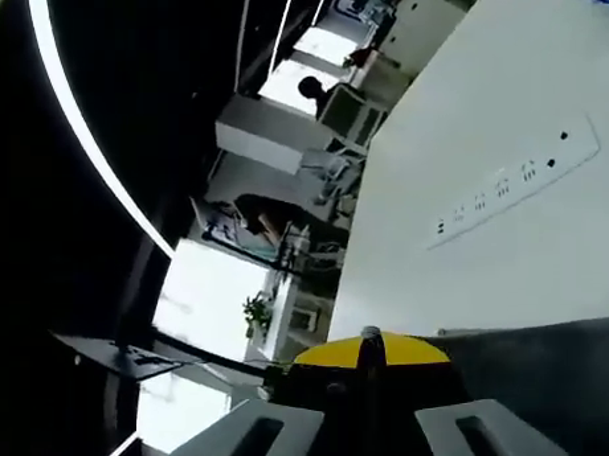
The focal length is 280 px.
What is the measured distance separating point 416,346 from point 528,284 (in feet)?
0.729

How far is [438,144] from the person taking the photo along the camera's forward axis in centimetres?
57.5

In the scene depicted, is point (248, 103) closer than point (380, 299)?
No

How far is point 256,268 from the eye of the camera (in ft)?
14.572

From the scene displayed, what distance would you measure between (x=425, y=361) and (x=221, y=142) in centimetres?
512.6

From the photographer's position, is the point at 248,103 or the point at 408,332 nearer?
the point at 408,332

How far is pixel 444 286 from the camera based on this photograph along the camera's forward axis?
1.205 feet

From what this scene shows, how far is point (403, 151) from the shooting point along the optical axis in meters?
0.827

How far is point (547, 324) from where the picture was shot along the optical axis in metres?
0.171

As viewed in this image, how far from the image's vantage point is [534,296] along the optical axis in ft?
0.658

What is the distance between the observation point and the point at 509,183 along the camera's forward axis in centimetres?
29.7

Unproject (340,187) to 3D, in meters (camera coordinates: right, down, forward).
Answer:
(0.434, -0.494, 3.320)

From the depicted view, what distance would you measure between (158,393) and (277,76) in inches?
241.28

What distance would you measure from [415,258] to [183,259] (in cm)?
445.9

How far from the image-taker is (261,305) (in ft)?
10.043

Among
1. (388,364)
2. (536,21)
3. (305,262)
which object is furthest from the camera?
(305,262)

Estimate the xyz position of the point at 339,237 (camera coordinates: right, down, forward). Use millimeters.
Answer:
(331, 88, 2638)

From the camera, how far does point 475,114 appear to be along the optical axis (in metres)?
0.445

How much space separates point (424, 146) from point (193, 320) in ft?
14.102

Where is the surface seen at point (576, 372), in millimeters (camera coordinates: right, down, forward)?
(201, 124, 117)

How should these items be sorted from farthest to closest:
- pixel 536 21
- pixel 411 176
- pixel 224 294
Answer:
pixel 224 294
pixel 411 176
pixel 536 21

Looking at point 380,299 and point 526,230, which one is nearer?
point 526,230

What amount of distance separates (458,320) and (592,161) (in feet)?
0.830
